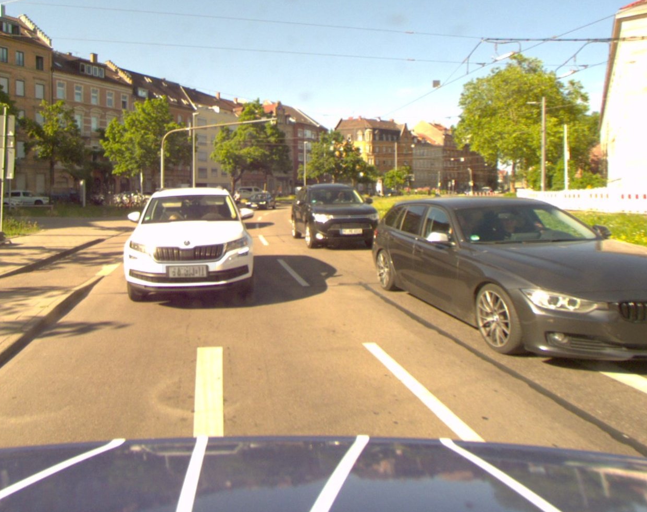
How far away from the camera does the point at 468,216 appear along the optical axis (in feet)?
20.6

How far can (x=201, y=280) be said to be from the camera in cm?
621

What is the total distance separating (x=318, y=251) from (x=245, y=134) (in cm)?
4520

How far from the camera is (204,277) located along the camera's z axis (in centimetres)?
624

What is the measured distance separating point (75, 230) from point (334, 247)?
11.3m

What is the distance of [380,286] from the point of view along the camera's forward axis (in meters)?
7.79

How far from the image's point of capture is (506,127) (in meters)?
58.7

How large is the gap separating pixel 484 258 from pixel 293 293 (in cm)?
327

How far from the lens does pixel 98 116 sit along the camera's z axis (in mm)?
54585

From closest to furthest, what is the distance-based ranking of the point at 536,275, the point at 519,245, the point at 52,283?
the point at 536,275 < the point at 519,245 < the point at 52,283

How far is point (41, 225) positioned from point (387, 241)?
18.9m

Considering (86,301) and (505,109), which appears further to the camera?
(505,109)

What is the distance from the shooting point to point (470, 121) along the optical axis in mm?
60484

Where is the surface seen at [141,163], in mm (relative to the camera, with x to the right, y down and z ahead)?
(-13658, -6886, 33248)

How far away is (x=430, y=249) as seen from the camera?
5.73 m

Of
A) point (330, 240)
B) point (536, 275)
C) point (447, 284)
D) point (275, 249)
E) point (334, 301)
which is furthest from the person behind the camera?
point (275, 249)

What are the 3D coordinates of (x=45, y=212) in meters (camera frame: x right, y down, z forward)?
(-18.48, -2.65, 28.11)

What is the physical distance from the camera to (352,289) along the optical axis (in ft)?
27.8

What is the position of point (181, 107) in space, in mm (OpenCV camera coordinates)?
(-21940, -23019, 68924)

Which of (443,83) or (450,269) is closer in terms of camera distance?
(450,269)

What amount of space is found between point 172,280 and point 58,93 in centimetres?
5530

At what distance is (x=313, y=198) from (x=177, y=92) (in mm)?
66980

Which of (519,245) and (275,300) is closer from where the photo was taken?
(519,245)
